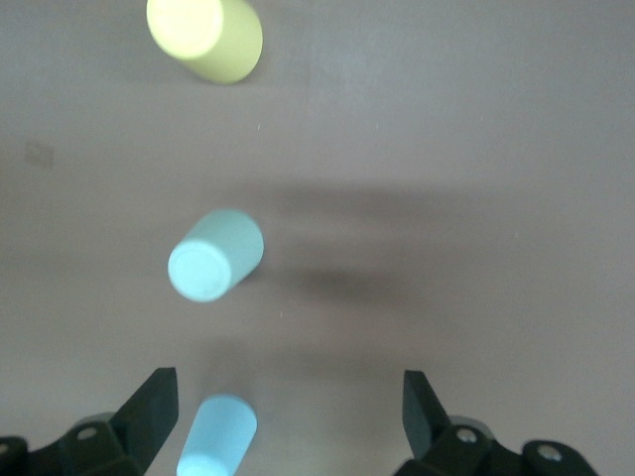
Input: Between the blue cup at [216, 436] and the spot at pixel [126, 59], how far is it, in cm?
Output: Roughly 39.3 cm
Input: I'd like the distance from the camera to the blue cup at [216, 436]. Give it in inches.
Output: Roughly 16.1 in
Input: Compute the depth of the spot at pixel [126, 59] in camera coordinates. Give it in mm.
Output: Roughly 361 mm
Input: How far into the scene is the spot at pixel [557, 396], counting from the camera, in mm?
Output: Roughly 423 mm
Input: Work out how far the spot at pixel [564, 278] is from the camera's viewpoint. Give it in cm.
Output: Roughly 38.3 cm
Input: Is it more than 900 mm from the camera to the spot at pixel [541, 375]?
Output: No
